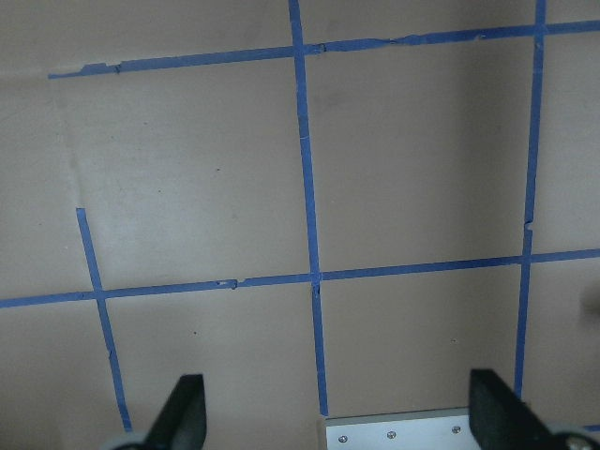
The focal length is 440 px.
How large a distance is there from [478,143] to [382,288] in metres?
0.19

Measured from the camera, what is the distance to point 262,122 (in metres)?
0.45

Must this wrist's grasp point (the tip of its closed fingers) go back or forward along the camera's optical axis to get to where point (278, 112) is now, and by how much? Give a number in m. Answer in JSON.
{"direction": "forward", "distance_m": 0.285}

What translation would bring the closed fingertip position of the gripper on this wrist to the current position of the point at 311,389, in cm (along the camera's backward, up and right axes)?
(-38.4, -14.6, 0.1)

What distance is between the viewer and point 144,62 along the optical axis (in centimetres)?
42.9

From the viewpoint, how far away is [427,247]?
49.3 cm

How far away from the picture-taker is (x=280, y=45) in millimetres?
427

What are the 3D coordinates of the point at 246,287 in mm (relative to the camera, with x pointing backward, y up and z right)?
(-502, -70, -64)

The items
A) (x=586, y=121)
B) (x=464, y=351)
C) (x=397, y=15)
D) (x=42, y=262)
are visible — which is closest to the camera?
(x=397, y=15)

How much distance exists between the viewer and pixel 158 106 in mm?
442

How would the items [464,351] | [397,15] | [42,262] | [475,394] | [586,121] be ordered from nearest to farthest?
[475,394] → [397,15] → [586,121] → [42,262] → [464,351]

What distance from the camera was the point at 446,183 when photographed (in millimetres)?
471

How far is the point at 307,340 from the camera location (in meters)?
0.52

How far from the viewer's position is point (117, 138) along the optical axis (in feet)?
1.48

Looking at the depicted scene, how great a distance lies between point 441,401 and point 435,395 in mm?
13

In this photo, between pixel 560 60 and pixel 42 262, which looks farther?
pixel 42 262

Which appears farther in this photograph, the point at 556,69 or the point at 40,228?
the point at 40,228

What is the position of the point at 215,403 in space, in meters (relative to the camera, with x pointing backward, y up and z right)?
(-0.548, -0.223, -0.108)

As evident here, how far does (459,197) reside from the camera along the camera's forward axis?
47.6 centimetres

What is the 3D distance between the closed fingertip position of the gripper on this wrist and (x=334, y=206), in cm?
32.7

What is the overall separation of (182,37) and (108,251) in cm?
24.2

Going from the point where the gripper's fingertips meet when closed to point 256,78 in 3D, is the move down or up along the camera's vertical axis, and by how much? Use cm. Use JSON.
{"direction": "up", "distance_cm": 20.6}

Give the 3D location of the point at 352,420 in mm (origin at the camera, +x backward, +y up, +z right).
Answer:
(-553, -246, 64)

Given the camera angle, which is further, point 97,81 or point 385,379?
point 385,379

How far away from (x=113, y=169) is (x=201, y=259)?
0.13m

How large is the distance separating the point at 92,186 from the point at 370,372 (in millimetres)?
389

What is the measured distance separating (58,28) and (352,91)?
0.29 metres
